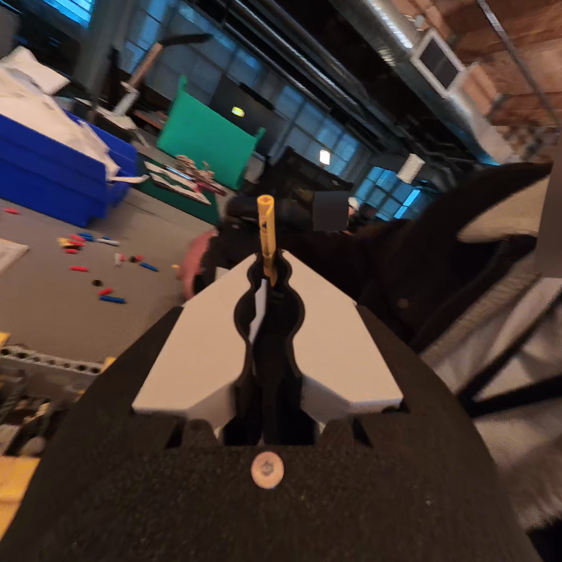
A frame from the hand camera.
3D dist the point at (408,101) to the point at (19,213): 227.8 inches
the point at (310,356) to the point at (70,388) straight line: 7.3 inches
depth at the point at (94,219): 16.5 inches
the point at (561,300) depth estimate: 9.6 inches
